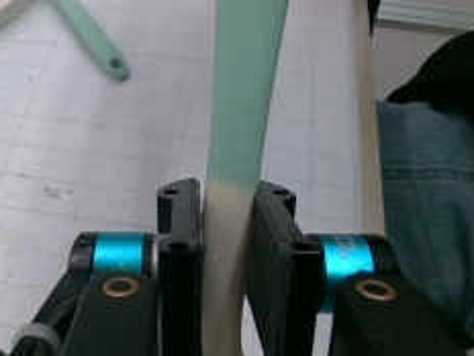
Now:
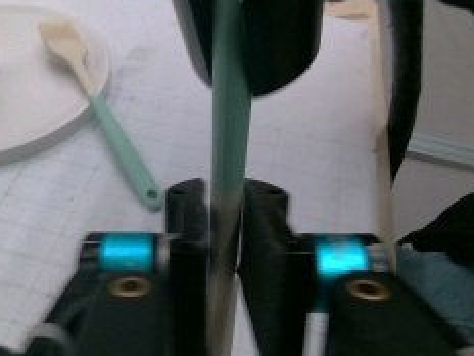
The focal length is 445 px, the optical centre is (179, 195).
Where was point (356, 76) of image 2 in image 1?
out of view
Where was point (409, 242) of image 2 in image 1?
[392, 99]
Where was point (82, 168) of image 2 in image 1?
[39, 46]
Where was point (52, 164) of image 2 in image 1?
[5, 45]
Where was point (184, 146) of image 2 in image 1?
[146, 11]
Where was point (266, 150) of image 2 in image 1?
hidden
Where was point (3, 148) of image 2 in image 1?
out of view
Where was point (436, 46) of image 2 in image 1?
out of view
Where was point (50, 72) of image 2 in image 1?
out of view
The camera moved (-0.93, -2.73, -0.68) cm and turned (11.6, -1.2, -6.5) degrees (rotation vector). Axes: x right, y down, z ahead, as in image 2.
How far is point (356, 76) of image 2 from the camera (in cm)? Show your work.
Match in image 1: out of view, so can't triangulate
Depth ≈ 39.0 cm
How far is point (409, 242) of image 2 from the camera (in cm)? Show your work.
Match in image 1: (392, 99)
Lens distortion: small
Without the rotation = (392, 99) rotated by (-11.6, 1.2, 6.5) degrees = (404, 215)
Disparity in y = 215 − 242 = -27 px
Pixels from centre = 215 − 195 = 20 px
Depth = (focal length × move down − pixels from centre × move ahead) / disparity = (445 × (-2.73) − 20 × (-0.68)) / (-27) = (-1214.85 − (-13.6)) / (-27) = -1201.25 / (-27) = 44.5 cm
